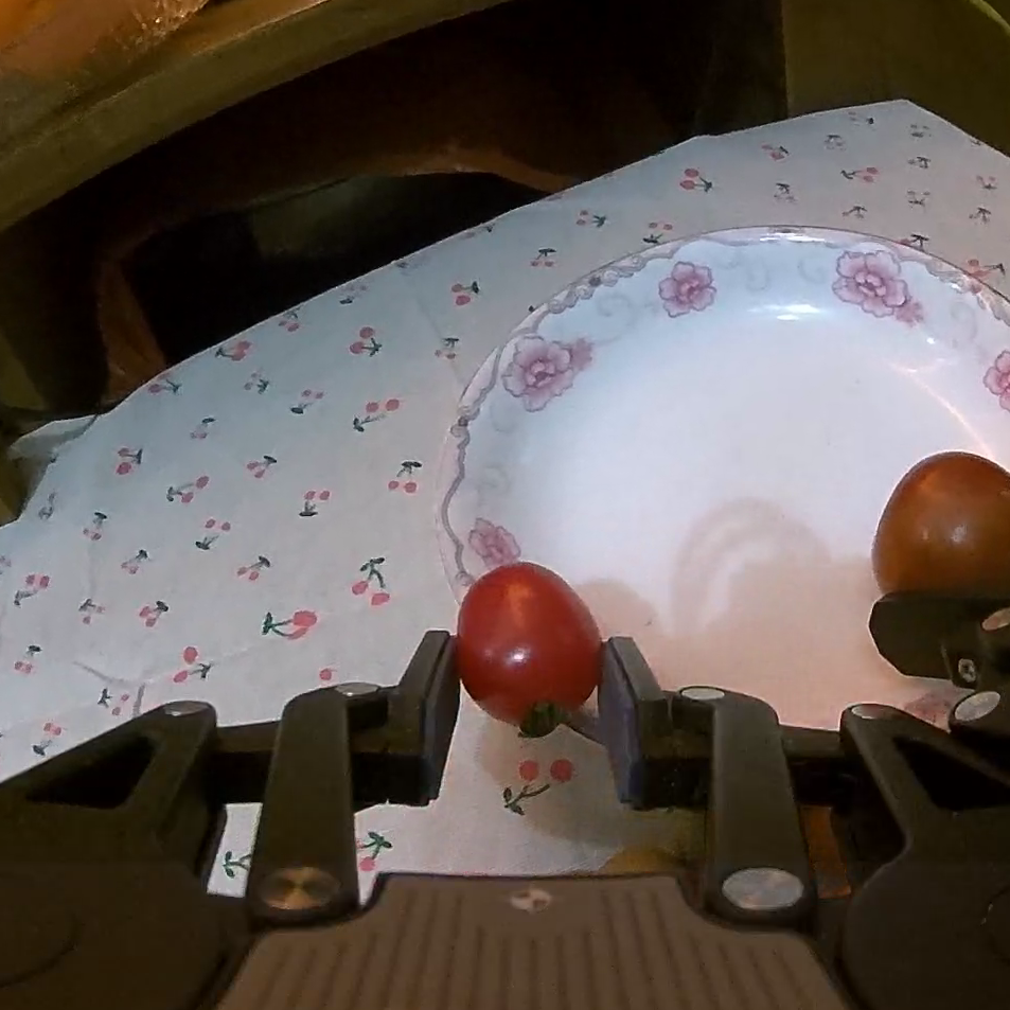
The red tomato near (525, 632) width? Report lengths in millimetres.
27 mm.
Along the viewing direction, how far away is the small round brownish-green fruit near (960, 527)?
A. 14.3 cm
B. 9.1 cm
A. 14.3 cm
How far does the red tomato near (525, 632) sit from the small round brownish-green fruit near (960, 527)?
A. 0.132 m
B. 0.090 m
B. 0.090 m
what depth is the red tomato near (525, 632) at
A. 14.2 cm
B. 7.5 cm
A. 14.2 cm
